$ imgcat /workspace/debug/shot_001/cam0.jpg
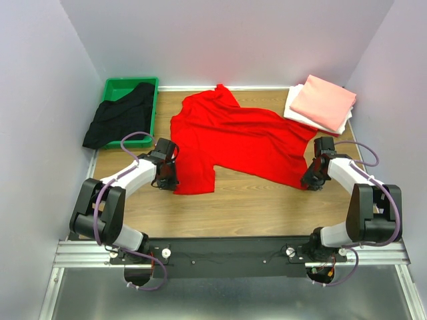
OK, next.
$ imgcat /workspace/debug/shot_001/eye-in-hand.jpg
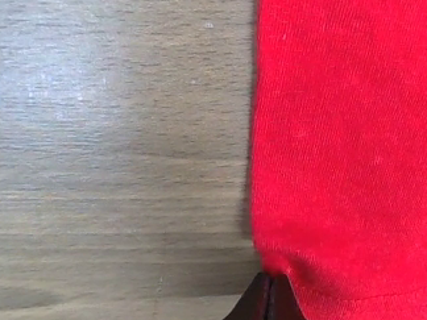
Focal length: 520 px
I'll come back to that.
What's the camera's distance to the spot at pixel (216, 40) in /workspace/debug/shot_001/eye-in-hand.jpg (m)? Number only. 0.116
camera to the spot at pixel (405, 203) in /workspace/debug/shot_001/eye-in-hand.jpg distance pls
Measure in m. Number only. 0.132
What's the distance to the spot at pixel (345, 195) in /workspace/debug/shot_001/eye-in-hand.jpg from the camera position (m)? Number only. 0.132
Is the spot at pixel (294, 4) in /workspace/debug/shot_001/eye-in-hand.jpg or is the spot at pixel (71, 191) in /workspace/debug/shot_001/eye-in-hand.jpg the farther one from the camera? spot at pixel (71, 191) in /workspace/debug/shot_001/eye-in-hand.jpg
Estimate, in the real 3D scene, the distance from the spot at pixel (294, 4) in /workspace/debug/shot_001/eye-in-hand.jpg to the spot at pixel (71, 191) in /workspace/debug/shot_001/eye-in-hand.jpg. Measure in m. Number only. 0.069
